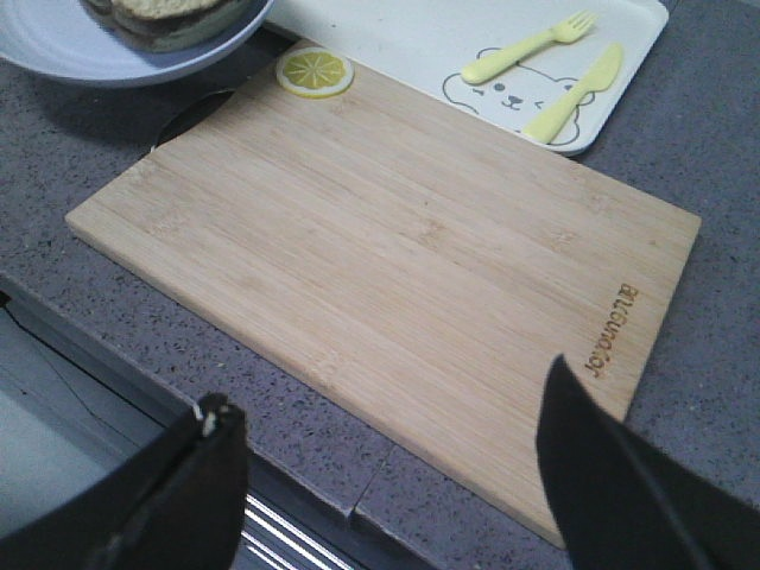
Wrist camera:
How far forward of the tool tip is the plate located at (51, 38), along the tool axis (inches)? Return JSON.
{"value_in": 14.4}

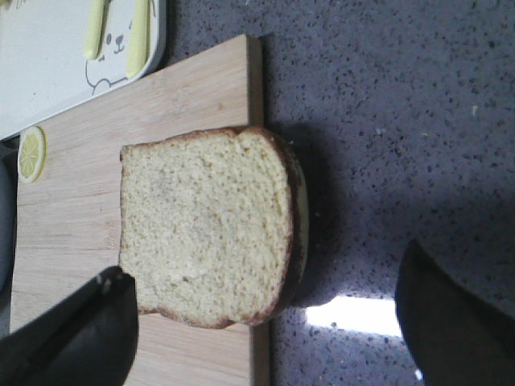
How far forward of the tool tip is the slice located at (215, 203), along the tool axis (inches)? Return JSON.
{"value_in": 4.2}

